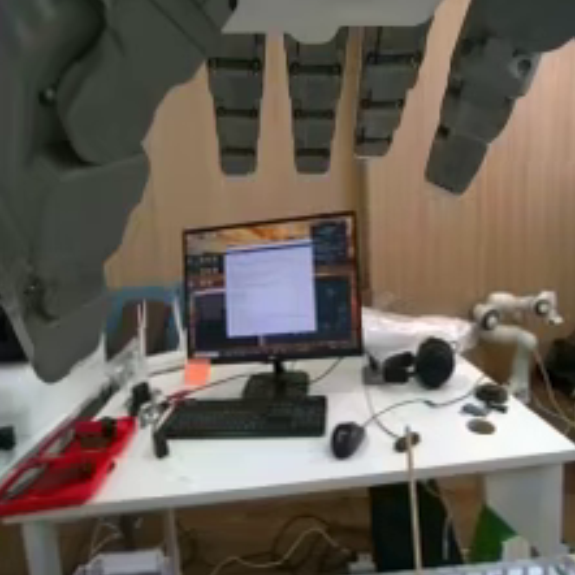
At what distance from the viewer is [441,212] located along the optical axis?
248.6 centimetres

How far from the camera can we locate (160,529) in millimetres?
1726

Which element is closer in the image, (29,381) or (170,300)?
(29,381)

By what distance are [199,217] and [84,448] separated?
188.2 centimetres

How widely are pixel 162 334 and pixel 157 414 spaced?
4.562 ft

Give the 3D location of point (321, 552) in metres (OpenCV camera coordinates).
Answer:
(0.153, 0.903, 1.603)

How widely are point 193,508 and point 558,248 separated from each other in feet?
9.216

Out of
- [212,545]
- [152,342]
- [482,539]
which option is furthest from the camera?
[152,342]

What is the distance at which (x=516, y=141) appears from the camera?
2483mm

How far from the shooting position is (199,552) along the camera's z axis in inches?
65.55

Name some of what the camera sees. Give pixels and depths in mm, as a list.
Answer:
- smooth white desk (308, 482): 733 mm
- flat rectangular monitor (271, 295): 1101 mm

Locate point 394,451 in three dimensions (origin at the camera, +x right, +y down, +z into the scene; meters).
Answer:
(0.238, 0.276, 0.792)

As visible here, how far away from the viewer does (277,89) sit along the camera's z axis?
255.9 centimetres

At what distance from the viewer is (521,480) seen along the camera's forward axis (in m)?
0.760

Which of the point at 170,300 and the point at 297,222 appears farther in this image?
the point at 170,300

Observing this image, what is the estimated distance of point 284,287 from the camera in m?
1.096

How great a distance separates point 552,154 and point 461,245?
0.825m

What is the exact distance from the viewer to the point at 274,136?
2.588 meters
